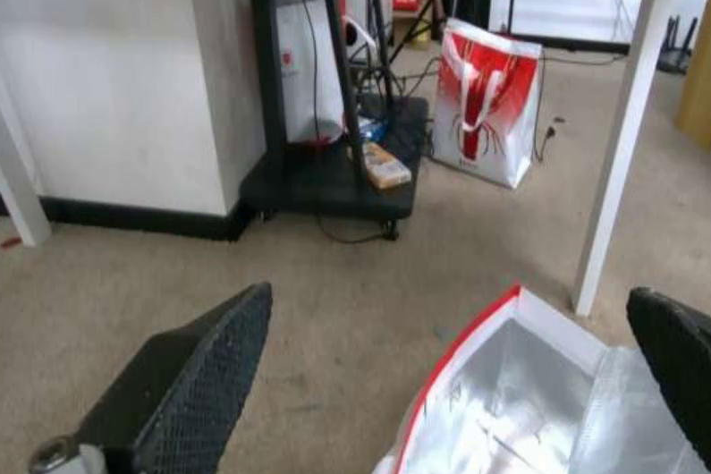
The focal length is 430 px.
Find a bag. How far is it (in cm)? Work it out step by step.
Location: (488, 91)
Edge pixels: (437, 98), (536, 109)
Span in the image = sqrt((536 - 437)**2 + (109 - 98)**2) = 100 px
Real span ~ 29.1 cm
Distance from the camera = focal length * real span / span in the image = 430 * 29.1 / 100 = 125.1 cm
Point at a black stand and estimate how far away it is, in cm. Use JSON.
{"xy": [298, 176], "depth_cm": 109.8}
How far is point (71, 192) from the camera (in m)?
1.02
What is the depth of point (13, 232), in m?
1.02
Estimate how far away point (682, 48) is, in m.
2.60
